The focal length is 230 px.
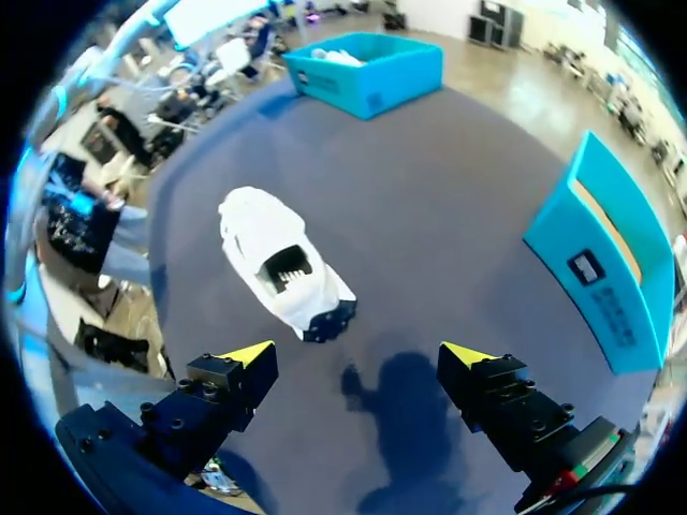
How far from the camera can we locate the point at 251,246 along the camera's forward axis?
24.2 centimetres

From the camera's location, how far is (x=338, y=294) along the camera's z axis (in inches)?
10.34

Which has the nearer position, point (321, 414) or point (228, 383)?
point (228, 383)

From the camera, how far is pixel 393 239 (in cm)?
32.9

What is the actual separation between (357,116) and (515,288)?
0.476 metres

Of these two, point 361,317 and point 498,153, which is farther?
point 498,153

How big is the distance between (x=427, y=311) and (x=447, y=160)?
0.284 m

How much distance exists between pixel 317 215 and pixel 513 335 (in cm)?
35.7

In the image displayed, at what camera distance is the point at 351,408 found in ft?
0.825

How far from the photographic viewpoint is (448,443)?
0.697 ft

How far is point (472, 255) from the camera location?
303 mm

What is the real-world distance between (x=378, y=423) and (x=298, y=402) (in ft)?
0.363

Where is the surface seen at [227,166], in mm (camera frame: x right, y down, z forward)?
(-330, -244, 461)

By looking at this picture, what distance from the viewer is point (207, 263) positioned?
363 millimetres

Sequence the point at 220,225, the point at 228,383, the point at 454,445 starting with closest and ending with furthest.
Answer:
the point at 228,383 < the point at 454,445 < the point at 220,225

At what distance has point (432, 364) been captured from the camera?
0.853 ft

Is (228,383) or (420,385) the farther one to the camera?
(420,385)

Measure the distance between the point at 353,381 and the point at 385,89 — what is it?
56.4cm

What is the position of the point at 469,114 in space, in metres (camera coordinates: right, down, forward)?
(0.277, -0.373, 0.423)

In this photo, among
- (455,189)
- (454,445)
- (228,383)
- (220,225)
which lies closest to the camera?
(228,383)

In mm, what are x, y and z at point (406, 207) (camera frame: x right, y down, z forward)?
(76, -89, 346)

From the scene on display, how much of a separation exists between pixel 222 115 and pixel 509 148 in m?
0.944

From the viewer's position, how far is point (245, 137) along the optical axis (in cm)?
49.7
